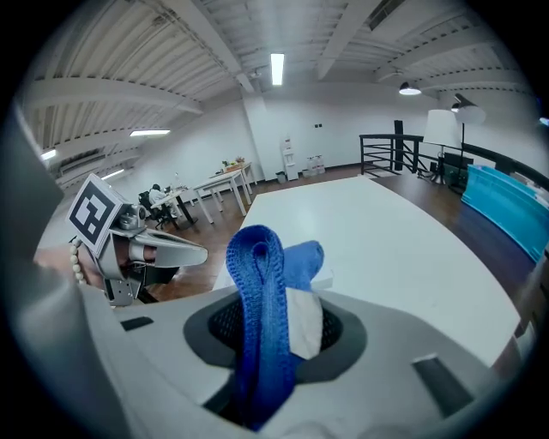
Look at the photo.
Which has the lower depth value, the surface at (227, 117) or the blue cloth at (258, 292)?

blue cloth at (258, 292)

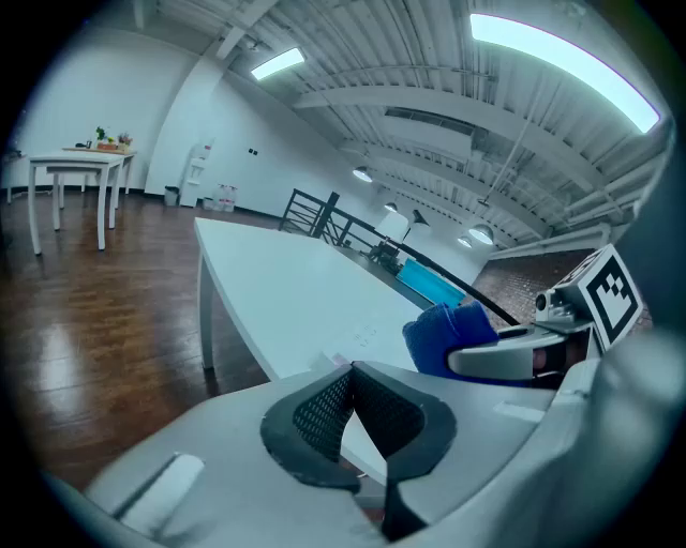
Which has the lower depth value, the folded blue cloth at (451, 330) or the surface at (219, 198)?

folded blue cloth at (451, 330)

